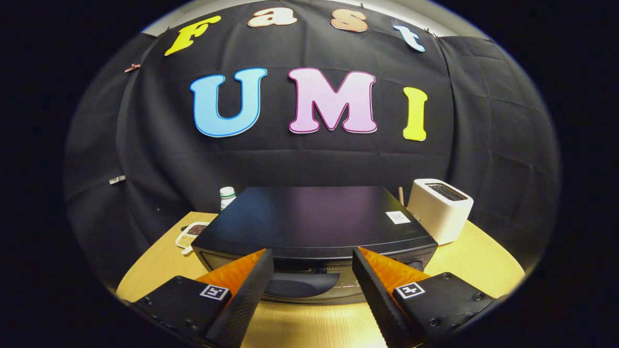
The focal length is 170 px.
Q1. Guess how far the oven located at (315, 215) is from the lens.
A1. The depth is 24.3 centimetres.

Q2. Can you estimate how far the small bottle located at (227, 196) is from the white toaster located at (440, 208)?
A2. Estimated: 52.8 centimetres.

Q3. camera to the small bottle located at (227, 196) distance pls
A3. Maybe 36.9 centimetres.

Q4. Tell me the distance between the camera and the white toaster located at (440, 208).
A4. Estimated at 33.5 centimetres.

